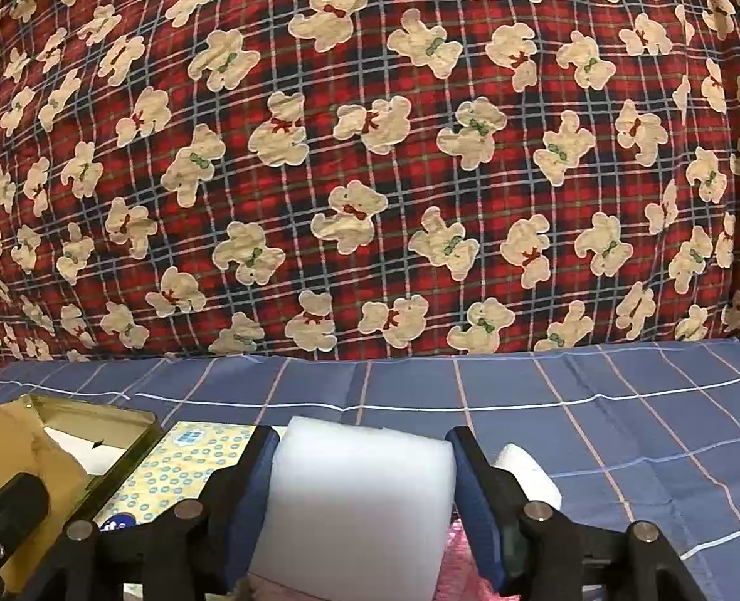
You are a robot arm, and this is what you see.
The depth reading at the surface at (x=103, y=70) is 30.7 centimetres.
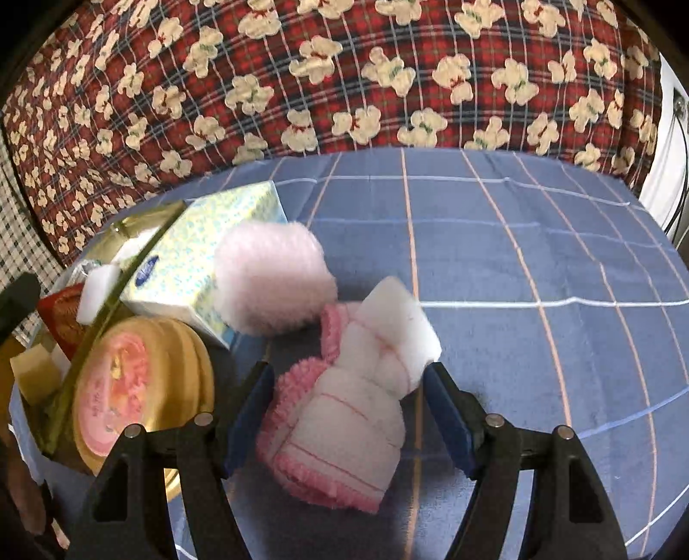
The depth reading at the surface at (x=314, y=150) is 37.3 centimetres.
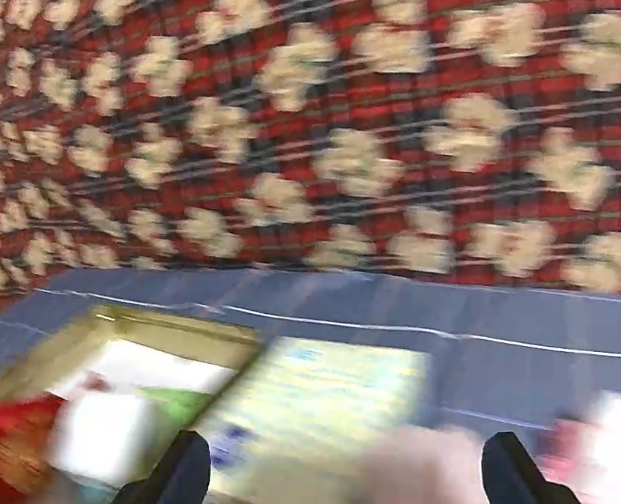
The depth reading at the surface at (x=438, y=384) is 30.5 centimetres.
